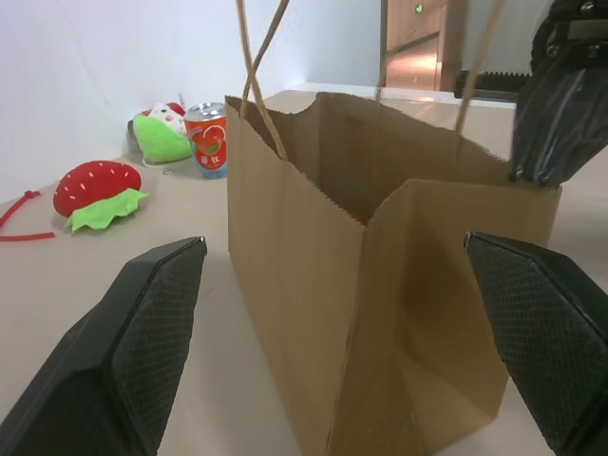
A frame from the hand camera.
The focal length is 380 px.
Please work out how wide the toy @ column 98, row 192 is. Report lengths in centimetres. 9.2 centimetres
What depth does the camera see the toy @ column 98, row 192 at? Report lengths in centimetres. 41.4 centimetres
